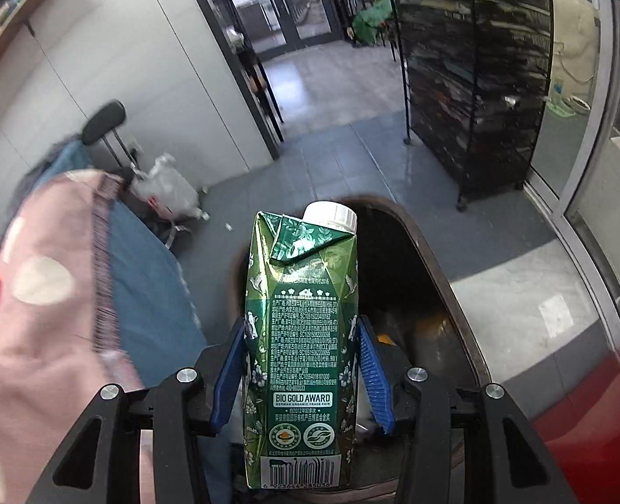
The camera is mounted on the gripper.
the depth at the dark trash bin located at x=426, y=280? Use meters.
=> 0.247 m.
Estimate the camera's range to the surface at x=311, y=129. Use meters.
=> 1.697 m.
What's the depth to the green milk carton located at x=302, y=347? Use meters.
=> 0.097 m.
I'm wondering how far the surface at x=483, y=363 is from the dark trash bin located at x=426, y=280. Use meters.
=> 0.100 m.
